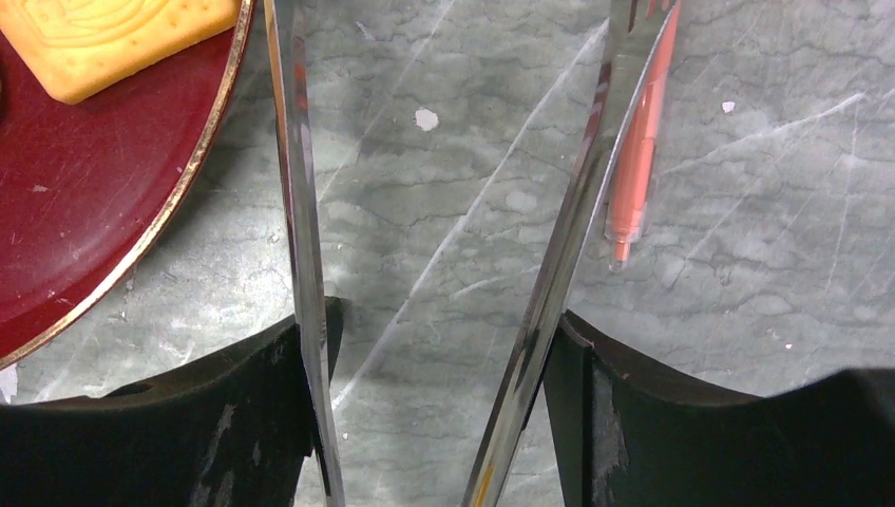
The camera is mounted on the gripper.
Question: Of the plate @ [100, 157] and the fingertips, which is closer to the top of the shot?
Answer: the plate @ [100, 157]

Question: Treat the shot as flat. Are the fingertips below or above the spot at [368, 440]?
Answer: above

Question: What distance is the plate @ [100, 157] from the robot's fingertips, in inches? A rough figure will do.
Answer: ~4 inches

